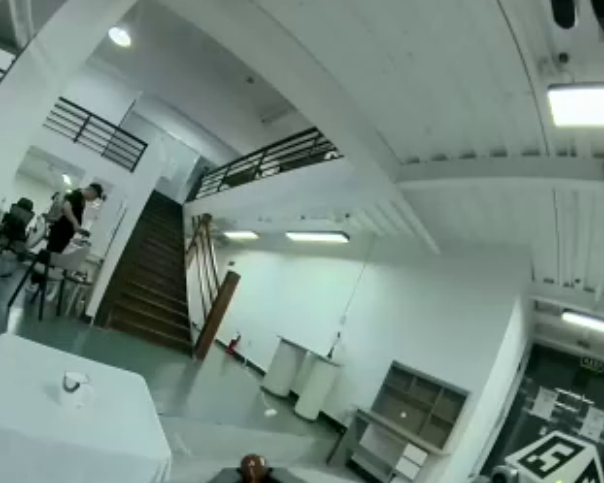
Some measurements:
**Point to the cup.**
[70, 383]

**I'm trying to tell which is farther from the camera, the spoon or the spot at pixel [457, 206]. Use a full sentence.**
There isn't a spoon in this view.

